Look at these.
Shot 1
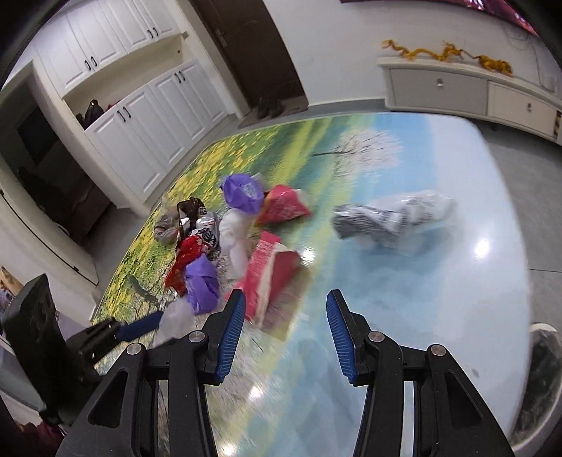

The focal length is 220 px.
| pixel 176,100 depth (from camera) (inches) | 61 |
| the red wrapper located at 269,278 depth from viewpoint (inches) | 6 |
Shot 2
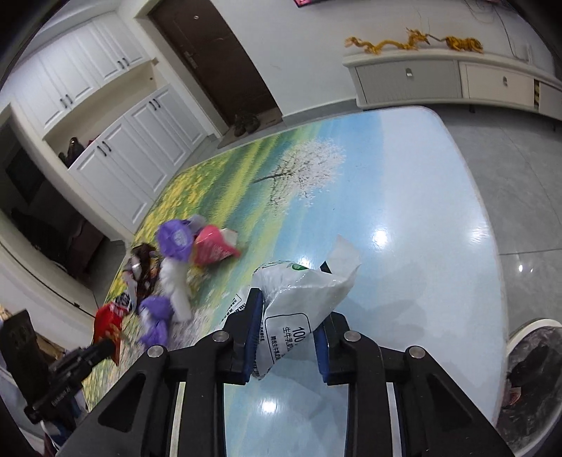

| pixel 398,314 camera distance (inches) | 5 |
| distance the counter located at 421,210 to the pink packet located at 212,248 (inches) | 7 |
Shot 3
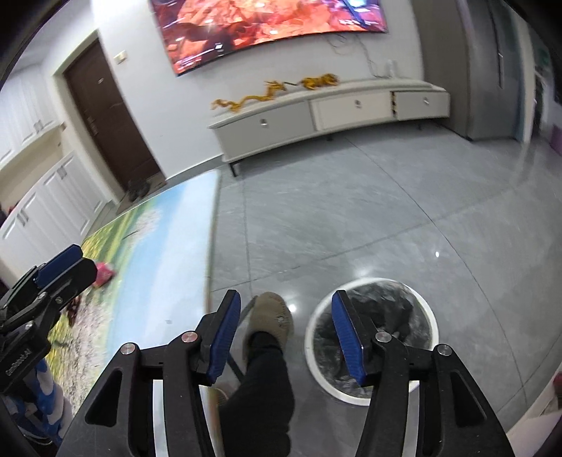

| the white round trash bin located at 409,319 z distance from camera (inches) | 13 |
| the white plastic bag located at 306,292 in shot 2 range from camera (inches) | 4 |
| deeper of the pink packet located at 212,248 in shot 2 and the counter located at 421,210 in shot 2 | pink packet |
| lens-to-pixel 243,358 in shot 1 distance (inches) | 6 |
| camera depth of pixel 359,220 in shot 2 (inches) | 7 |
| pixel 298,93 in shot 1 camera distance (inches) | 74 |
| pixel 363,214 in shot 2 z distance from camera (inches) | 7 |
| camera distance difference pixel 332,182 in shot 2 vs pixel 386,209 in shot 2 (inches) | 2 |
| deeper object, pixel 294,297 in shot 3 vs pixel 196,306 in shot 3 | pixel 294,297 in shot 3 |
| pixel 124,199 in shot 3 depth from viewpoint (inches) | 79 |
